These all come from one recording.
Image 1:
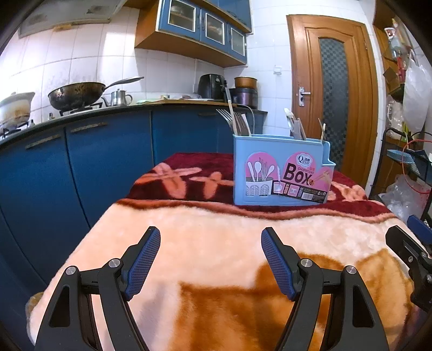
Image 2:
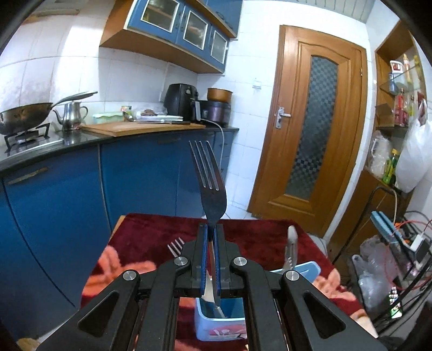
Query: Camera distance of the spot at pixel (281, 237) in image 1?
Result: That's 18.8cm.
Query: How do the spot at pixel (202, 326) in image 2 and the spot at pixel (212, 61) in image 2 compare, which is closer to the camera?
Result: The spot at pixel (202, 326) in image 2 is closer.
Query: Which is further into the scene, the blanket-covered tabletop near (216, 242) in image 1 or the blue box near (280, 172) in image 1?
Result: I think the blue box.
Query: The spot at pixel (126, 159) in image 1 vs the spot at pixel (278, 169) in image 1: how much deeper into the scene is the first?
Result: Roughly 38.0cm farther from the camera.
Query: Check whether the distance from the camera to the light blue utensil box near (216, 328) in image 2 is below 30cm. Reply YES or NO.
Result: YES
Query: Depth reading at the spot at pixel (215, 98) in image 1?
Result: 118.2cm from the camera.
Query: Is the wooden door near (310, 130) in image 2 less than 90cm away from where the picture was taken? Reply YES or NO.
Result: NO
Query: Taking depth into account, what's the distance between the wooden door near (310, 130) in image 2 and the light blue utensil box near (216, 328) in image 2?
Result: Somewhere around 139.7cm.
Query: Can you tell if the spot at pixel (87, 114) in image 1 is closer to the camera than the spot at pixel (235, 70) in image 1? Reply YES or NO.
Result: YES
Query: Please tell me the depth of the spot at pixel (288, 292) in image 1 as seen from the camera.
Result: Depth: 6.3cm.
